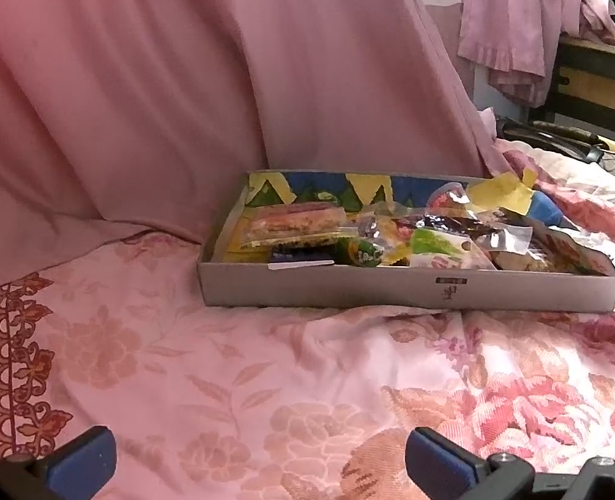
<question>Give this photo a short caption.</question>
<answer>Box of packaged items on a floral bedspread</answer>
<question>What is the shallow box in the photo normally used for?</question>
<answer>Holding or storing things</answer>
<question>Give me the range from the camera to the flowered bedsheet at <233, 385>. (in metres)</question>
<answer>0.25m.</answer>
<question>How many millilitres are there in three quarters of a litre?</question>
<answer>There are 750 millilitres in three quarters of a litre.</answer>
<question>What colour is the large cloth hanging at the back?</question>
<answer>Dusty pink</answer>
